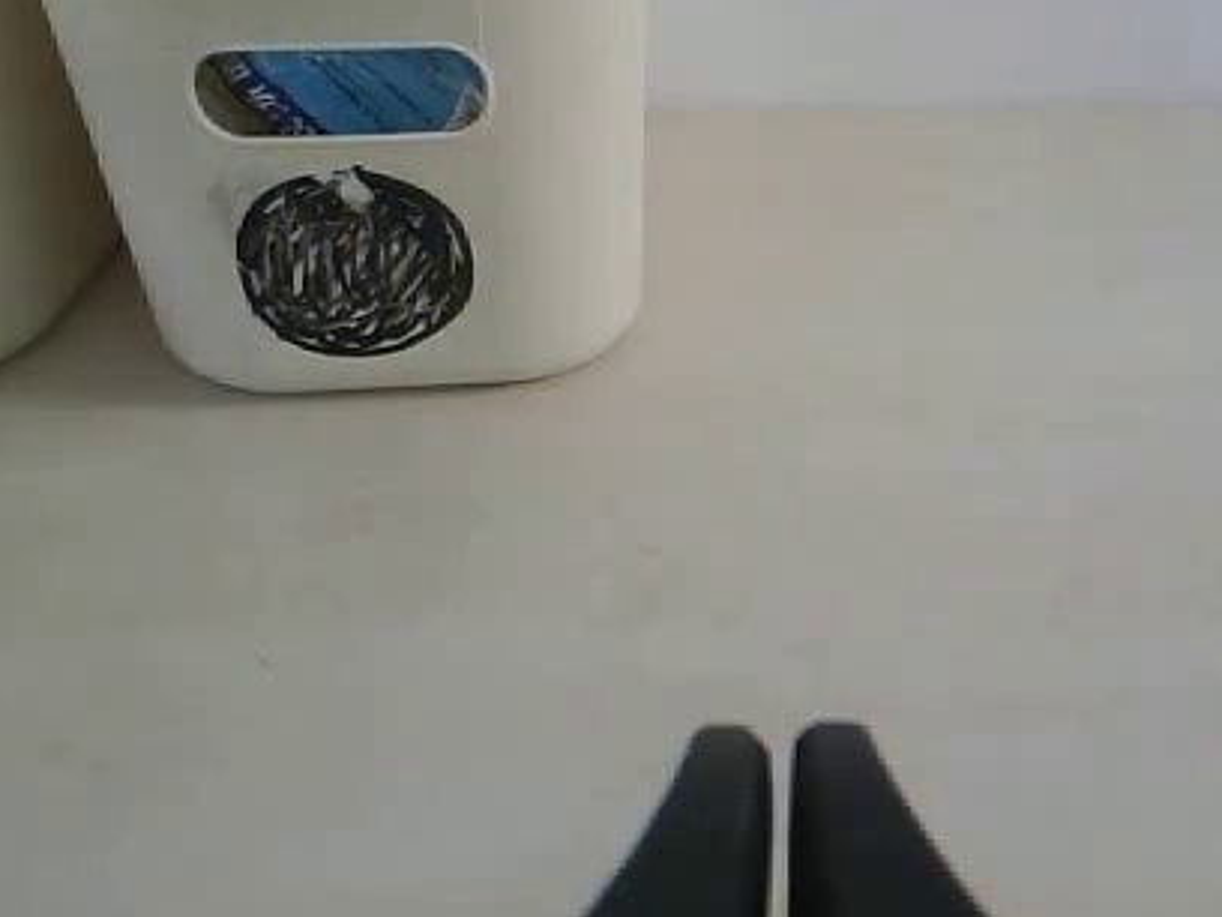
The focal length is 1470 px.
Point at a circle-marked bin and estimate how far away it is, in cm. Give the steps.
Position in the image: (510, 217)
Endpoints: (76, 83), (642, 83)
Size in the image = 642 − 76 = 566 px
Actual size ≈ 15.6 cm
Depth = focal length × actual size / size in the image = 1470 × 15.6 / 566 = 40.5 cm
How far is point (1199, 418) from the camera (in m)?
0.471
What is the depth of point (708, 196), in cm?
59.5
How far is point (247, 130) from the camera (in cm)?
41.8
